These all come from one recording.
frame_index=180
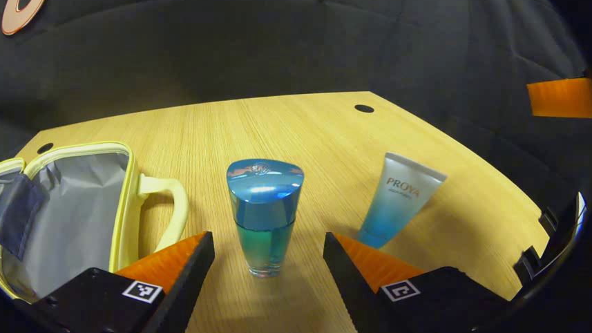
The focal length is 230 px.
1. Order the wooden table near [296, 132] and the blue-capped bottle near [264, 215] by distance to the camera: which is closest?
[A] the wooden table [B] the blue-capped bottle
B
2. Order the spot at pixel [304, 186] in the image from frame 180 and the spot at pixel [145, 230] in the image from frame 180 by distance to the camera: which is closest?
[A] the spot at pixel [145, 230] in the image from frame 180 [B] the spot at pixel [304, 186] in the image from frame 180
A
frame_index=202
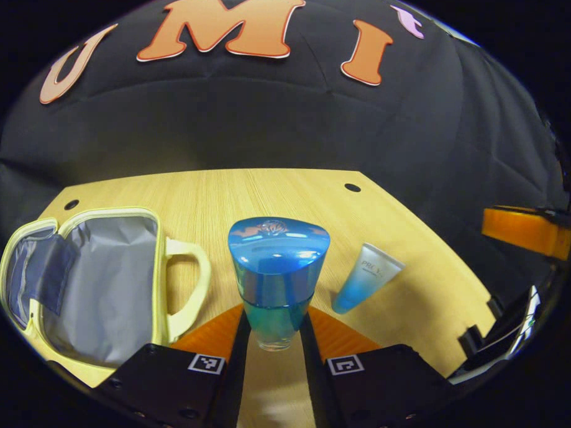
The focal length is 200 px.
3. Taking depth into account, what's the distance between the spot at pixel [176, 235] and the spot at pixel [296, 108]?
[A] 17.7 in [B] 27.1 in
A
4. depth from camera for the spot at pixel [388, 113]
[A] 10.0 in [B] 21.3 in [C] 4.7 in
B
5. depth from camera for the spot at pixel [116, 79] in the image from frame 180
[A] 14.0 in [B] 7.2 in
A
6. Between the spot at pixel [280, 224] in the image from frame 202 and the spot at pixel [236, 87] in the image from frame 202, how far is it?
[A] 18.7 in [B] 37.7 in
A
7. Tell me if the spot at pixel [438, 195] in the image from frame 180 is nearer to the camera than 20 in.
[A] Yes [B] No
A
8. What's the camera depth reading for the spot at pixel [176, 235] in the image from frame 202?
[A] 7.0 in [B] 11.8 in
B
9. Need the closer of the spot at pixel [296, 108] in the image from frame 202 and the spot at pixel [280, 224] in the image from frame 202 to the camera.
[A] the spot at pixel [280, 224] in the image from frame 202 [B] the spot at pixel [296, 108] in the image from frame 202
A
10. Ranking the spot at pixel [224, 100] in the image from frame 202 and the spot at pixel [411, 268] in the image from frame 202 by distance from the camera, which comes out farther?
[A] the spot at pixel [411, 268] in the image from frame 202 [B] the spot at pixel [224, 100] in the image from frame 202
B
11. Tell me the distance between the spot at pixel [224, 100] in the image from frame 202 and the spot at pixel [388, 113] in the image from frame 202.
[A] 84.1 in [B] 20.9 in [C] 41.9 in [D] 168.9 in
B
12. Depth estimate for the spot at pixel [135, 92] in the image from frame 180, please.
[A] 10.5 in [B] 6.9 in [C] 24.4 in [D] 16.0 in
D
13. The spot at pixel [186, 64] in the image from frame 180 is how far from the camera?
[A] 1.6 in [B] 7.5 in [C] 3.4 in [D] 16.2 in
D
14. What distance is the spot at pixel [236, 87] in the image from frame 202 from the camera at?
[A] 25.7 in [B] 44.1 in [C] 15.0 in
C
